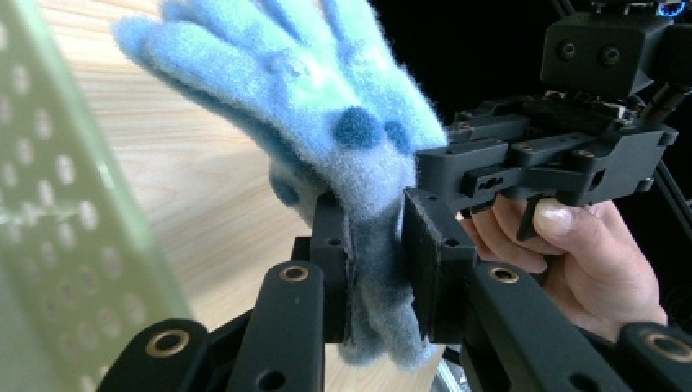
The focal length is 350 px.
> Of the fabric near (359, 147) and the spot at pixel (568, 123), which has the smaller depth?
the fabric near (359, 147)
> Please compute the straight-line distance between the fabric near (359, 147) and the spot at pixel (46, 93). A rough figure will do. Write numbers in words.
eighty-nine millimetres
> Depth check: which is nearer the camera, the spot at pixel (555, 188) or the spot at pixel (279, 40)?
the spot at pixel (279, 40)
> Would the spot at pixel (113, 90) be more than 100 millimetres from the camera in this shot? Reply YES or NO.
YES
